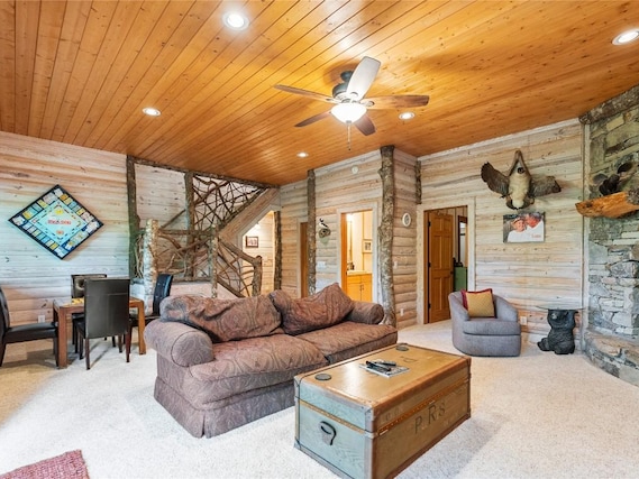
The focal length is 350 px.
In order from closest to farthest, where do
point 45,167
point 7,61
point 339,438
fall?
point 339,438 → point 7,61 → point 45,167

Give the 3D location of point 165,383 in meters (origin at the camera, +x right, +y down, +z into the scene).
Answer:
(-1.23, 1.15, 2.81)

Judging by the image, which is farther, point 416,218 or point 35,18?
point 416,218

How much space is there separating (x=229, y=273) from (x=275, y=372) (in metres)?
5.41

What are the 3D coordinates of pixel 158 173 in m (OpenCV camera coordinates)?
(-3.02, -1.25, 6.61)

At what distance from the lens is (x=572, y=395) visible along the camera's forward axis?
3.00 m

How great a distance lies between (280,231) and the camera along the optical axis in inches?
323

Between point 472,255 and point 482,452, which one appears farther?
point 472,255

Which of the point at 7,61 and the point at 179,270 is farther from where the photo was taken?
the point at 179,270

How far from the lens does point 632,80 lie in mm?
3378

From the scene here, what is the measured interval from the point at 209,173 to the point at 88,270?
276 centimetres

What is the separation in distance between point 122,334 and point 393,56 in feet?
13.3

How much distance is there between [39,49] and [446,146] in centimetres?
496

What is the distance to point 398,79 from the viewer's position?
130 inches

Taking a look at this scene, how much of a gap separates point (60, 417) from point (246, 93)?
3.22 m

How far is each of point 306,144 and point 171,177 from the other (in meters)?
3.06

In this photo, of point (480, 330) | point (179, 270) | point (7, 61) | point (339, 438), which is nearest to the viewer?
point (339, 438)

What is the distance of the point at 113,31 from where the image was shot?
2647 mm

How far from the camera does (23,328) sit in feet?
12.2

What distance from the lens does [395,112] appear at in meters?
4.10

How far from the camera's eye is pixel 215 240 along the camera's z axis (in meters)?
6.51

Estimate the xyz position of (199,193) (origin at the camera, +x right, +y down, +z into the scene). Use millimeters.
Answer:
(-2455, -942, 7174)

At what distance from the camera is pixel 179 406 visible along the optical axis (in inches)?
101
